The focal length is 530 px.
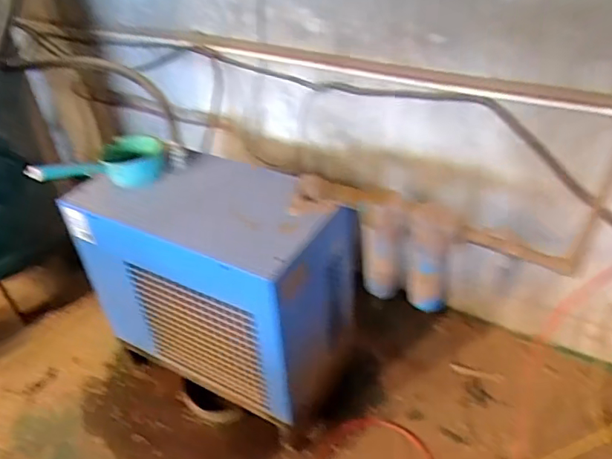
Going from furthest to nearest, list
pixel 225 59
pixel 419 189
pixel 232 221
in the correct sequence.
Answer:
pixel 225 59
pixel 419 189
pixel 232 221

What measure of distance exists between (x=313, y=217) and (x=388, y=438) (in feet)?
2.37

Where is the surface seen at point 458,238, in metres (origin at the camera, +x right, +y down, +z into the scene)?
(0.353, 0.020, 1.221)

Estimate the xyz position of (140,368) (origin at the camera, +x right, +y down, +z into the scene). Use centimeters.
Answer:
(-56.8, 47.4, 180.5)

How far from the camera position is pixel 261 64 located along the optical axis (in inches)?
69.11

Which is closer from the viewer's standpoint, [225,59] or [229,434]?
[229,434]

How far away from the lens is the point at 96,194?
4.681 ft

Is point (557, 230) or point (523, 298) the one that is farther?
point (523, 298)

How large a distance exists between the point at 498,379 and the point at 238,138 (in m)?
1.17

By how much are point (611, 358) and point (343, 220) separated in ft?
3.30

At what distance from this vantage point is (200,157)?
59.59 inches

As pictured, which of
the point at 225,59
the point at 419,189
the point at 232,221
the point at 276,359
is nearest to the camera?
the point at 276,359

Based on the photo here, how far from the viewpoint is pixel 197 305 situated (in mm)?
1353

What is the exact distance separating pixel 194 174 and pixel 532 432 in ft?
4.01

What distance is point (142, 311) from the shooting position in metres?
1.52

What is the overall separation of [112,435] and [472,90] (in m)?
1.46

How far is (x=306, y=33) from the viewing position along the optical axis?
1.64 meters

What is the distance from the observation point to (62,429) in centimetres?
163.7

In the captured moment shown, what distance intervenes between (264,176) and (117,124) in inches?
49.35

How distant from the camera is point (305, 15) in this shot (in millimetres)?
1564

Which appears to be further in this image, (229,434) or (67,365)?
(67,365)

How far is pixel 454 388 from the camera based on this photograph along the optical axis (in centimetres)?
164.9

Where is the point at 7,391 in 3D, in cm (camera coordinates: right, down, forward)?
(-97.6, 53.1, 172.5)
